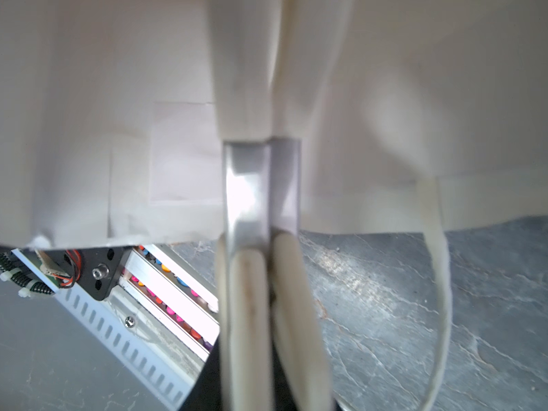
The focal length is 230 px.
Q: Estimate depth: pixel 432,368. Give it in centimetres.
A: About 15.2 cm from the camera.
Q: Guess how far pixel 164,257 is from the lens. Give it in centimetres.
A: I'd estimate 18.6 cm.
Q: Between pixel 160,344 and pixel 442,317, what's closest to the camera?
A: It's pixel 442,317.
Q: what is distance of pixel 39,254 to the camera
Give it in centimetres.
A: I'd estimate 20.6 cm.
